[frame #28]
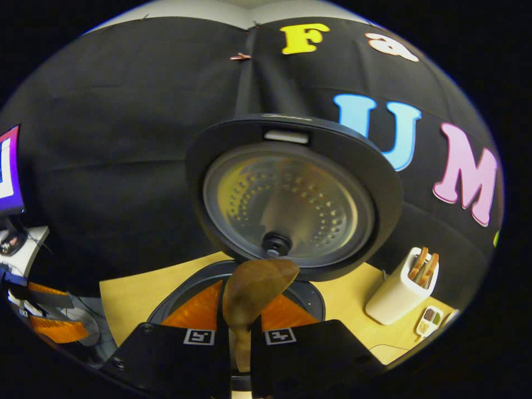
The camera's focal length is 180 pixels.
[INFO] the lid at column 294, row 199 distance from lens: 18.8 cm.
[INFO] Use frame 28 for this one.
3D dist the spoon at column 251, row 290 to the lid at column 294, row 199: 12.1 cm.
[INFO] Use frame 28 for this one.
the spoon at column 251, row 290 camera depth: 8.9 cm.
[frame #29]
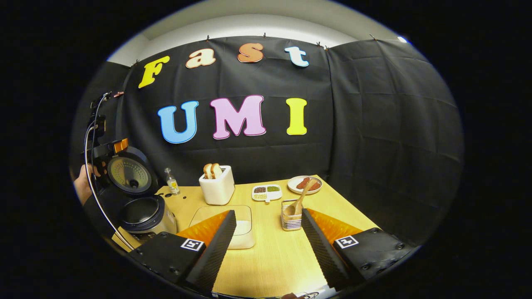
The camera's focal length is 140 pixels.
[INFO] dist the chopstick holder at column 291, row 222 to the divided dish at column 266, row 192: 31.0 cm.
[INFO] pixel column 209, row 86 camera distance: 74.0 cm.
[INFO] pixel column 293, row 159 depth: 101.2 cm.
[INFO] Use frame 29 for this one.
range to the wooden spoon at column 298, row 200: 42.7 cm.
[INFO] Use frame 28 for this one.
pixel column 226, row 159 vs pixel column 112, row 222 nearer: Pixel column 226, row 159.
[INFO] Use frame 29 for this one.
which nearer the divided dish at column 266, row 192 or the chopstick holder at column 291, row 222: The chopstick holder.
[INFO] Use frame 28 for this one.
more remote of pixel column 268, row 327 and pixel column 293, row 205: Pixel column 293, row 205.
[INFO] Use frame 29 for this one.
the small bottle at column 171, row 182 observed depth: 63.0 cm.
